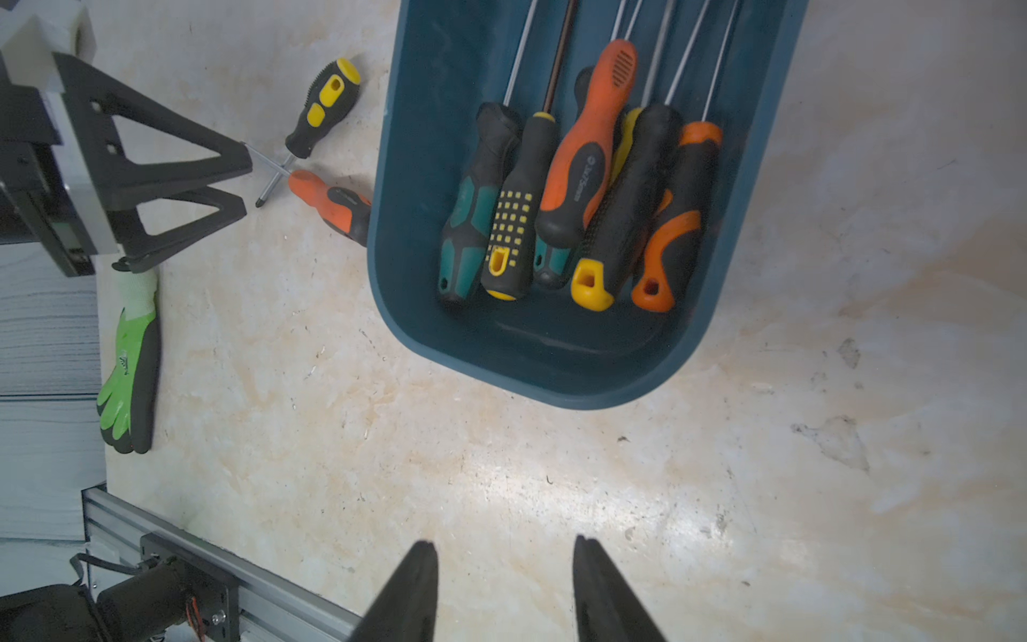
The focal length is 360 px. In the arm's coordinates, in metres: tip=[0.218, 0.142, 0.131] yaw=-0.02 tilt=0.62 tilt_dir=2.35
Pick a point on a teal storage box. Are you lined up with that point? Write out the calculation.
Teal storage box: pixel (565, 355)
Going straight down, the gripper lands at: (607, 428)
Gap right in the picture ≈ -0.021 m
Gap up in the picture ≈ 0.039 m
Picture right, in the arm's axes = (cos(yaw), sin(yaw)) = (cos(-0.02), sin(-0.02)) = (1.000, -0.020)
Picture up, in the arm's axes = (-sin(yaw), cos(yaw)) = (0.020, 1.000)
Move = gap right × picture right + gap up × picture up = -0.021 × (1.000, -0.020) + 0.039 × (0.020, 1.000) = (-0.020, 0.039) m
Target = tip + move = (0.218, 0.142) + (-0.020, 0.039) = (0.198, 0.181) m
Distance to move = √((-0.020)² + 0.039²) = 0.044 m
Lined up (within 0.02 m)? 0.044 ≥ 0.02, so no
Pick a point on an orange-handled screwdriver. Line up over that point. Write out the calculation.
Orange-handled screwdriver: pixel (583, 161)
Going straight down, the gripper lands at: (607, 428)
Gap right in the picture ≈ 0.000 m
Gap up in the picture ≈ 0.118 m
Picture right, in the arm's axes = (cos(yaw), sin(yaw)) = (cos(-0.02), sin(-0.02)) = (1.000, -0.020)
Picture up, in the arm's axes = (-sin(yaw), cos(yaw)) = (0.020, 1.000)
Move = gap right × picture right + gap up × picture up = 0.000 × (1.000, -0.020) + 0.118 × (0.020, 1.000) = (0.002, 0.118) m
Target = tip + move = (0.218, 0.142) + (0.002, 0.118) = (0.220, 0.260) m
Distance to move = √(0.002² + 0.118²) = 0.118 m
Lined up to begin with (within 0.02 m)? 0.118 ≥ 0.02, so no
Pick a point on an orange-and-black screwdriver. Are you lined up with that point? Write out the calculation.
Orange-and-black screwdriver: pixel (672, 248)
Going straight down, the gripper lands at: (607, 428)
Gap right in the picture ≈ 0.033 m
Gap up in the picture ≈ 0.087 m
Picture right, in the arm's axes = (cos(yaw), sin(yaw)) = (cos(-0.02), sin(-0.02)) = (1.000, -0.020)
Picture up, in the arm's axes = (-sin(yaw), cos(yaw)) = (0.020, 1.000)
Move = gap right × picture right + gap up × picture up = 0.033 × (1.000, -0.020) + 0.087 × (0.020, 1.000) = (0.035, 0.086) m
Target = tip + move = (0.218, 0.142) + (0.035, 0.086) = (0.253, 0.228) m
Distance to move = √(0.035² + 0.086²) = 0.093 m
Lined up (within 0.02 m)? 0.093 ≥ 0.02, so no
